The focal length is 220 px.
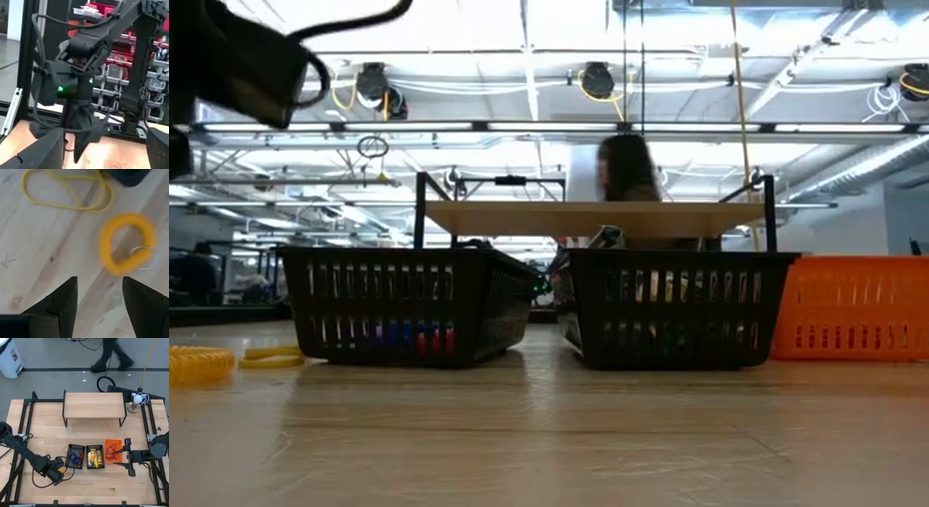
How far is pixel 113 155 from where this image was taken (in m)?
0.605

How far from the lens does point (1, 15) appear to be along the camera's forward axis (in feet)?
17.110

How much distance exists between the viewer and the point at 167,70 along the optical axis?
2.174 metres

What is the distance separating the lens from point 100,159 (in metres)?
0.576

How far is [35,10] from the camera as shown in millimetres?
613

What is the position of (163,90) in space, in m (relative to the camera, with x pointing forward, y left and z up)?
(2.279, -0.820, -0.066)

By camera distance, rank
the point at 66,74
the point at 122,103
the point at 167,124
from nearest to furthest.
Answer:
1. the point at 66,74
2. the point at 122,103
3. the point at 167,124

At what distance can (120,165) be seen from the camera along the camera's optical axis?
22.27 inches

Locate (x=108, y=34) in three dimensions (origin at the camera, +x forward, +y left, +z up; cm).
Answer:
(43.7, -4.6, 9.8)

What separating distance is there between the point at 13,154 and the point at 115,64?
1.893 meters

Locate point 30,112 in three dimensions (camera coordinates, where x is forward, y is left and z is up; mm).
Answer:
(735, 183, -94)

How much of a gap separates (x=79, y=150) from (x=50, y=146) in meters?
0.413

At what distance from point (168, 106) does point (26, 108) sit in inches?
89.95

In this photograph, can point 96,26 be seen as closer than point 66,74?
No

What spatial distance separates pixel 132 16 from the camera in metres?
0.502

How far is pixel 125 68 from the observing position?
229.9 centimetres

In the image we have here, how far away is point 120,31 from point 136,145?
38.0 cm

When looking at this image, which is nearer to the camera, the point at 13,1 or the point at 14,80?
the point at 14,80

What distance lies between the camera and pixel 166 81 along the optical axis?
7.351 feet

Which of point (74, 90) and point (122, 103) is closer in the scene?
point (74, 90)

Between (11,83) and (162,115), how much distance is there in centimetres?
217.2

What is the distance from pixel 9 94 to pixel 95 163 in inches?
98.26

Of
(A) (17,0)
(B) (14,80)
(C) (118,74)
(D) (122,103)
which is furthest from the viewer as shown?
(A) (17,0)
